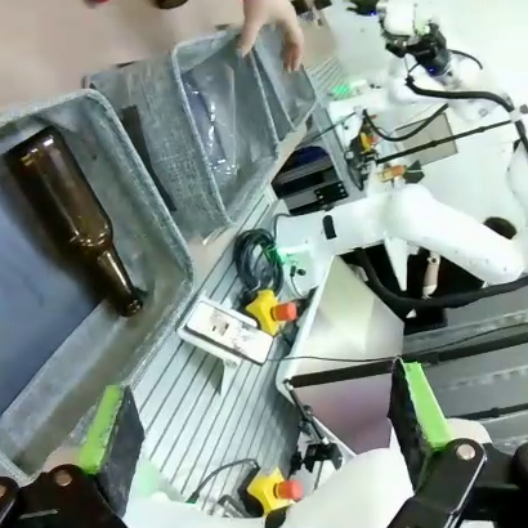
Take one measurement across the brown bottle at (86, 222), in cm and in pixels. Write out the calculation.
Physical span ≈ 5.1 cm
Opposite edges: (55, 241), (104, 212)
Apparent span = √((104 − 55)² + (241 − 212)²) = 57 px
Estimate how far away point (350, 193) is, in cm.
215.9
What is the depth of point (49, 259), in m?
0.403
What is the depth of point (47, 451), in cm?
31.8
